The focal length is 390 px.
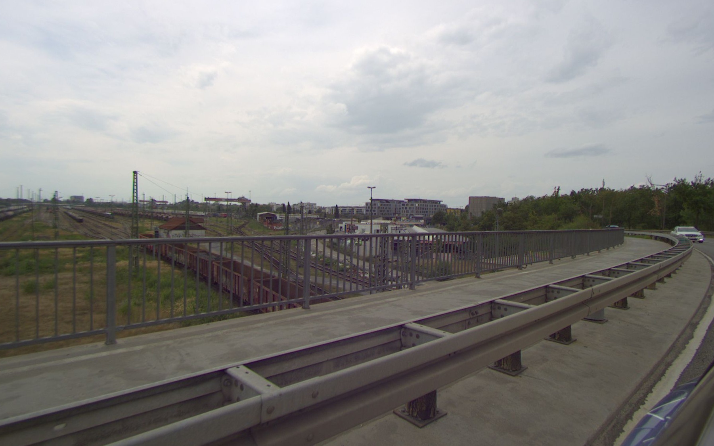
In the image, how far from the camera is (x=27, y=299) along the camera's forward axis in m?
39.8

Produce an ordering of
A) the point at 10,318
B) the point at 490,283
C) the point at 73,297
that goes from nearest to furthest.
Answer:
the point at 490,283 → the point at 10,318 → the point at 73,297

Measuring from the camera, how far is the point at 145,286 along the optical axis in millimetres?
45861

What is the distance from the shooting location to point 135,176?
51375 mm

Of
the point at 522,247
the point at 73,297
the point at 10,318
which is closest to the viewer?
the point at 522,247

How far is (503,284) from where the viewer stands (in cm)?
782

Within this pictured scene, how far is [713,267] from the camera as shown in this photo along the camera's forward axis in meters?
13.2

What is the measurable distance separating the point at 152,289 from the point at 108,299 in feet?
14.3

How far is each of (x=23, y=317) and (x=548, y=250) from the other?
41.8 metres

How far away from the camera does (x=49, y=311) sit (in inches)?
1399

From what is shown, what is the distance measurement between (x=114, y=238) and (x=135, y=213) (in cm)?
5522

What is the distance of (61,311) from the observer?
35717 mm

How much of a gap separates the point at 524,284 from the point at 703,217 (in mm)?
76341

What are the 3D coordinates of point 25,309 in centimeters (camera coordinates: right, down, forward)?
(-3130, 786, 3626)

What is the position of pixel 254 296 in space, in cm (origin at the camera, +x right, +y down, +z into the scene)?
(-965, 667, 3696)

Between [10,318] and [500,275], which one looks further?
[10,318]

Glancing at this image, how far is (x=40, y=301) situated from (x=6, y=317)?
19.6 feet

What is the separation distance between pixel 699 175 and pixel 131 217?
78.0 metres

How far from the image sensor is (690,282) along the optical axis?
9.34m

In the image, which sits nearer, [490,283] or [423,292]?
[490,283]

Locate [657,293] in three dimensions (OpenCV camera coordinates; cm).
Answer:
(576, 129, 774)

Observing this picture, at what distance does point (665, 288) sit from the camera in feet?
26.8
